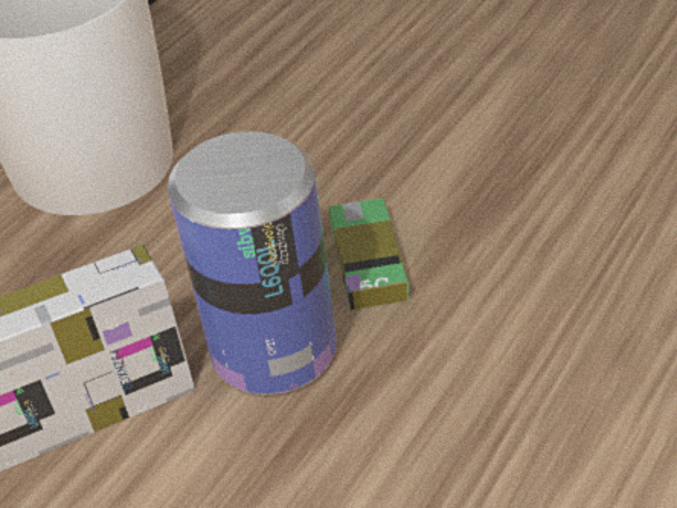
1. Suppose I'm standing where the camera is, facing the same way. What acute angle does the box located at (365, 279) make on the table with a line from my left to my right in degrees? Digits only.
81
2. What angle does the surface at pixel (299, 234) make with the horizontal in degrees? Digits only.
90
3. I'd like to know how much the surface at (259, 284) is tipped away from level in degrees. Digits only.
90
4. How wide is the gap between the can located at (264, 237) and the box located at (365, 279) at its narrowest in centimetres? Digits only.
1.5
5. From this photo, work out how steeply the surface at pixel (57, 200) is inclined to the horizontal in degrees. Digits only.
85
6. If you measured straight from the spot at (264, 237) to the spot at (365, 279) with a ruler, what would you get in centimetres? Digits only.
12.2
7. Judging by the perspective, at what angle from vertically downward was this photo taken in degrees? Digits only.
47
